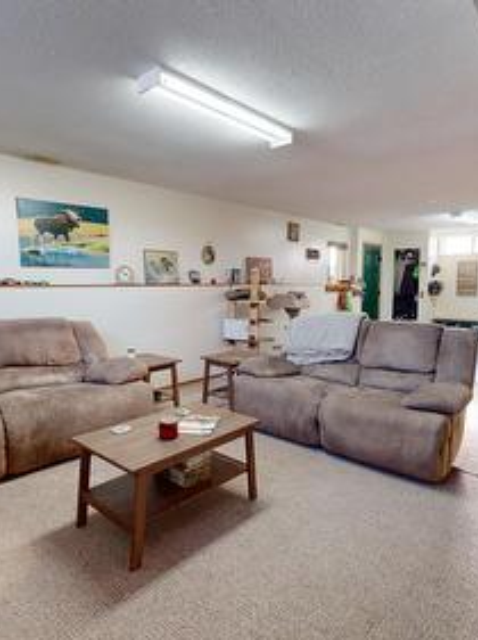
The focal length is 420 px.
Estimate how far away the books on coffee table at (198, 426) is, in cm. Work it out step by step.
Edges: (177, 423), (216, 426)
Real size ≈ 21.3 cm
Size in the image = √((216 - 177)² + (426 - 423)²) = 39 px
Depth = focal length · real size / size in the image = 420 · 21.3 / 39 = 229.4 cm
